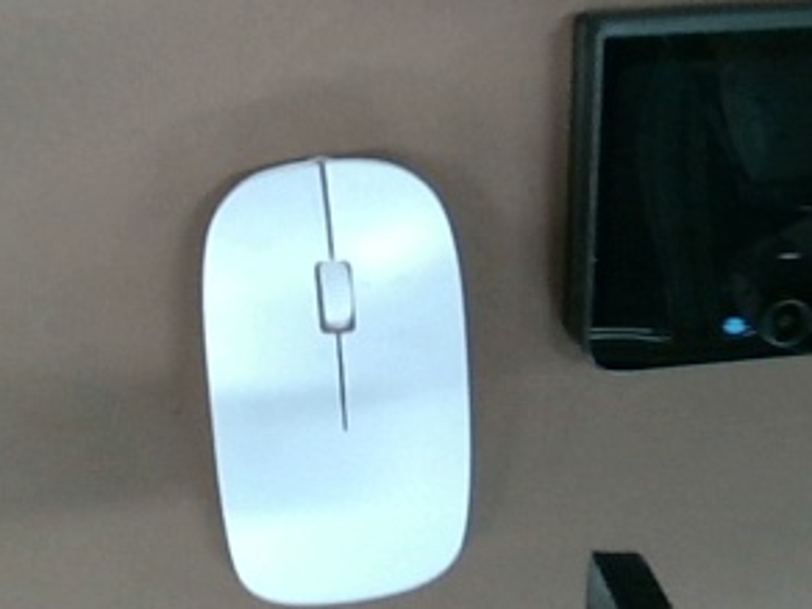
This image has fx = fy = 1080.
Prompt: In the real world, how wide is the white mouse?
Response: 5.7cm

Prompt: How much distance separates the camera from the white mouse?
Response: 23.5cm

